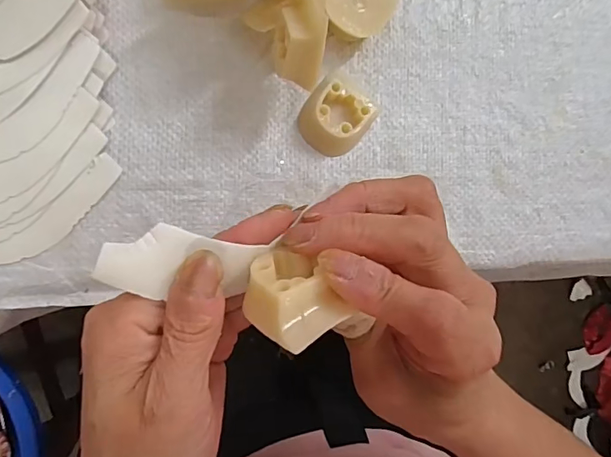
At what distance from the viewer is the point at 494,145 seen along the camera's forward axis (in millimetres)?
305

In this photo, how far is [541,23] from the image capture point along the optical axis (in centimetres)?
31.3

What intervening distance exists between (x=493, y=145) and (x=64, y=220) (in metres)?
0.260

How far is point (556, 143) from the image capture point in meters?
0.313

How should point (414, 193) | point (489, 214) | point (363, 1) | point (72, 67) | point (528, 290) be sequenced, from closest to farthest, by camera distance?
point (414, 193), point (72, 67), point (363, 1), point (489, 214), point (528, 290)

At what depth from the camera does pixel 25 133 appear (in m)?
0.241

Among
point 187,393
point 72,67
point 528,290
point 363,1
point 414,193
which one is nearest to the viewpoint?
point 187,393

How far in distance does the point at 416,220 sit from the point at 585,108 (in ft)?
0.738

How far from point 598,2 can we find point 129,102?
0.311 metres

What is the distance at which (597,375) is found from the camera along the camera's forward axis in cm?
113.3

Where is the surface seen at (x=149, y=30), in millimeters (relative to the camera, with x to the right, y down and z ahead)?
(-88, -112, 267)

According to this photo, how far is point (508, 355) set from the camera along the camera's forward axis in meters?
1.145

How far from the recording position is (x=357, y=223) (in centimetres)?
16.7

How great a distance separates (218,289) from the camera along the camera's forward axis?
0.163m

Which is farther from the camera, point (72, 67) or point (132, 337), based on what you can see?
point (72, 67)

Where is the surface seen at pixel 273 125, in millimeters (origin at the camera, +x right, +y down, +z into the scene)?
(-19, -60, 278)

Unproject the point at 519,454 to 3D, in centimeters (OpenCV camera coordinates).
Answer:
(10.0, 10.6, 22.2)

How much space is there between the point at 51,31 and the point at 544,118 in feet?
0.970

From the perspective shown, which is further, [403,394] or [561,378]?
[561,378]

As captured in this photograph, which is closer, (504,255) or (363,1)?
(363,1)

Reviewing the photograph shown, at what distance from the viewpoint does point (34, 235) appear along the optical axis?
0.810 ft

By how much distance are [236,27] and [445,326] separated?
21.1 centimetres

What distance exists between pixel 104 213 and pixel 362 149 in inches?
5.99
